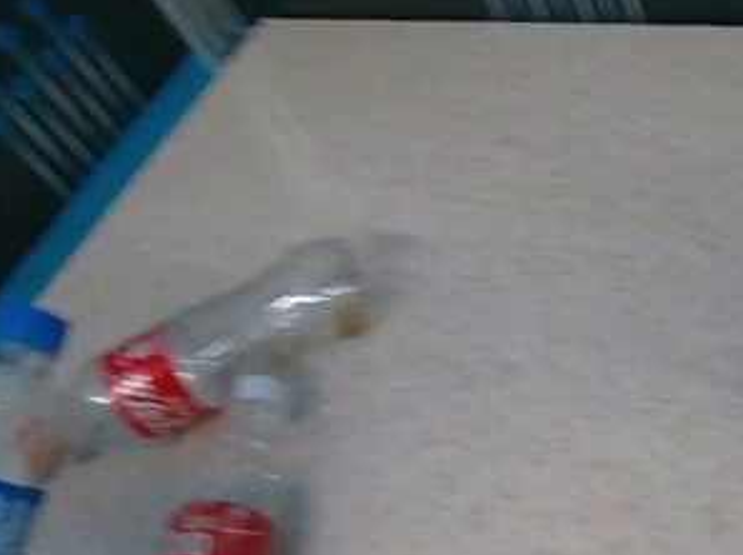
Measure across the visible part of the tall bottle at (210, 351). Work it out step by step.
Physical span ≈ 5.1 cm
Edges: (187, 309), (228, 383)
Apparent span = √((228 − 187)² + (383 − 309)²) = 85 px
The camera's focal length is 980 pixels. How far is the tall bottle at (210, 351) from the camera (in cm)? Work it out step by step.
Depth = focal length × physical span ÷ apparent span = 980 × 5.1 ÷ 85 = 58.8 cm
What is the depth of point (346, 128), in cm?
72.1
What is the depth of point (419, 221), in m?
0.627
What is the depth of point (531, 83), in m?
0.655
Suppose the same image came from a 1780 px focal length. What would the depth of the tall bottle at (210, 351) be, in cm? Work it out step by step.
Depth = focal length × physical span ÷ apparent span = 1780 × 5.1 ÷ 85 = 106.8 cm
